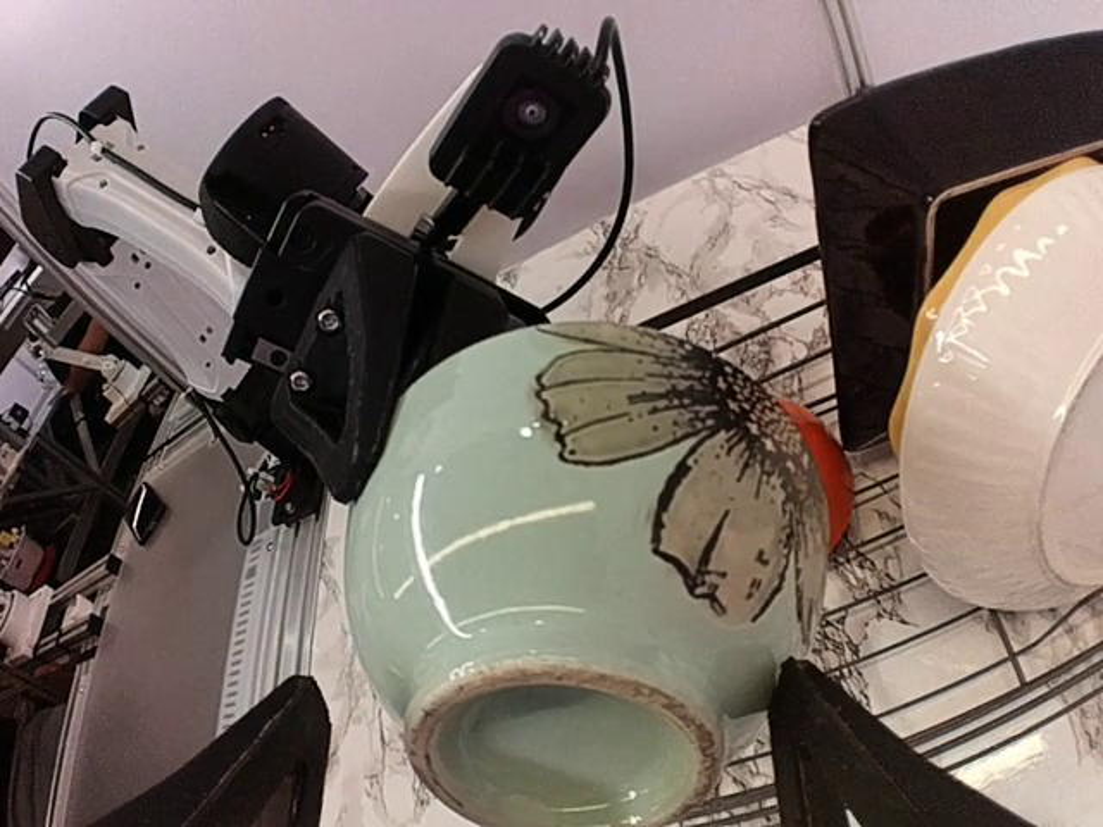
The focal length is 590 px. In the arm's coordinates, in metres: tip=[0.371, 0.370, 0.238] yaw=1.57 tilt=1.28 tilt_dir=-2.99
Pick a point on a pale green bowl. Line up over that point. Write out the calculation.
Pale green bowl: pixel (588, 533)
Where the gripper would land: (551, 706)
Error right in the image: about 0.017 m
Error up in the image: about 0.019 m
Image right, in the arm's axes = (cos(yaw), sin(yaw)) = (cos(1.57), sin(1.57)) = (0.001, 1.000)
Image up, in the arm's axes = (-sin(yaw), cos(yaw)) = (-1.000, 0.001)
Move = error right * image right + error up * image up = 0.017 * (0.001, 1.000) + 0.019 * (-1.000, 0.001) = (-0.019, 0.017) m
Goal = tip + move = (0.371, 0.370) + (-0.019, 0.017) = (0.352, 0.387) m
Distance to move = sqrt((-0.019)^2 + 0.017^2) = 0.025 m
Lined up already (within 0.02 m)? 0.025 >= 0.02, so no
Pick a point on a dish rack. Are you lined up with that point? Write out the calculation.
Dish rack: pixel (986, 679)
Where the gripper would land: (551, 706)
Error right in the image: about 0.128 m
Error up in the image: about 0.024 m
Image right, in the arm's axes = (cos(yaw), sin(yaw)) = (cos(1.57), sin(1.57)) = (0.001, 1.000)
Image up, in the arm's axes = (-sin(yaw), cos(yaw)) = (-1.000, 0.001)
Move = error right * image right + error up * image up = 0.128 * (0.001, 1.000) + 0.024 * (-1.000, 0.001) = (-0.024, 0.128) m
Goal = tip + move = (0.371, 0.370) + (-0.024, 0.128) = (0.347, 0.498) m
Distance to move = sqrt((-0.024)^2 + 0.128^2) = 0.130 m
Lined up (within 0.02 m)? 0.130 >= 0.02, so no
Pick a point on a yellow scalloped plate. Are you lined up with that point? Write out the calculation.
Yellow scalloped plate: pixel (1005, 202)
Where the gripper would land: (551, 706)
Error right in the image: about 0.166 m
Error up in the image: about 0.133 m
Image right, in the arm's axes = (cos(yaw), sin(yaw)) = (cos(1.57), sin(1.57)) = (0.001, 1.000)
Image up, in the arm's axes = (-sin(yaw), cos(yaw)) = (-1.000, 0.001)
Move = error right * image right + error up * image up = 0.166 * (0.001, 1.000) + 0.133 * (-1.000, 0.001) = (-0.133, 0.166) m
Goal = tip + move = (0.371, 0.370) + (-0.133, 0.166) = (0.238, 0.536) m
Distance to move = sqrt((-0.133)^2 + 0.166^2) = 0.213 m
Lined up (within 0.02 m)? 0.213 >= 0.02, so no
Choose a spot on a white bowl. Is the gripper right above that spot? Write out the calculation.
White bowl: pixel (997, 440)
Where the gripper would land: (551, 706)
Error right in the image: about 0.128 m
Error up in the image: about 0.074 m
Image right, in the arm's axes = (cos(yaw), sin(yaw)) = (cos(1.57), sin(1.57)) = (0.001, 1.000)
Image up, in the arm's axes = (-sin(yaw), cos(yaw)) = (-1.000, 0.001)
Move = error right * image right + error up * image up = 0.128 * (0.001, 1.000) + 0.074 * (-1.000, 0.001) = (-0.074, 0.128) m
Goal = tip + move = (0.371, 0.370) + (-0.074, 0.128) = (0.297, 0.498) m
Distance to move = sqrt((-0.074)^2 + 0.128^2) = 0.148 m
Lined up (within 0.02 m)? 0.148 >= 0.02, so no
